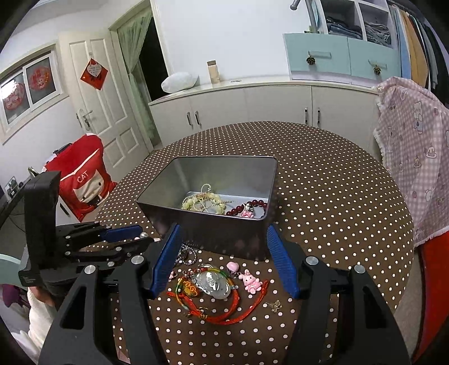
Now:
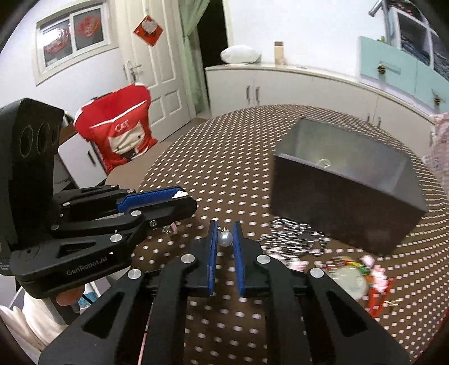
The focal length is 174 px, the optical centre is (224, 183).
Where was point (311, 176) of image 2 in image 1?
[156, 211]
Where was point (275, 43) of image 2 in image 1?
[208, 63]
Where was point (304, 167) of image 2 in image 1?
[149, 206]
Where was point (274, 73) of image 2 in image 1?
[209, 94]
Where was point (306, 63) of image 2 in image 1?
[241, 74]
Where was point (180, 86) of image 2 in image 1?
[133, 123]
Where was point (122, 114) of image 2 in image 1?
[81, 165]
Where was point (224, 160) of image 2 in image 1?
hidden
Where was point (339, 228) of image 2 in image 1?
[200, 242]
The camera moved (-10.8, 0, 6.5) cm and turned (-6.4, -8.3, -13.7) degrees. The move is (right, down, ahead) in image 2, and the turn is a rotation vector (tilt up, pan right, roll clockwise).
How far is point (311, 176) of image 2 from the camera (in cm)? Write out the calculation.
Same point in image 1: (156, 211)
Lens distortion: too large to triangulate
Estimated depth ~ 11.1 cm
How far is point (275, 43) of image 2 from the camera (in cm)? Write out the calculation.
Same point in image 1: (208, 63)
Lens distortion: too large to triangulate
Estimated depth ~ 93.2 cm
